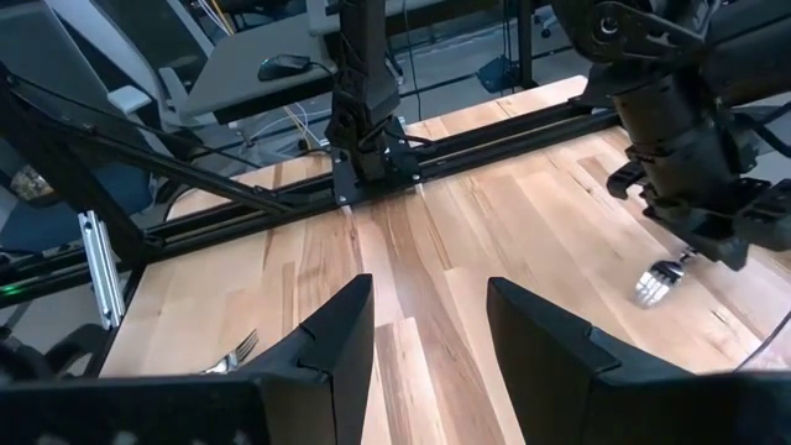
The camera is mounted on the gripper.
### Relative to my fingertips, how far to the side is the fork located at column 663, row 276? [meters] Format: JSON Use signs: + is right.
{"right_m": 0.235}

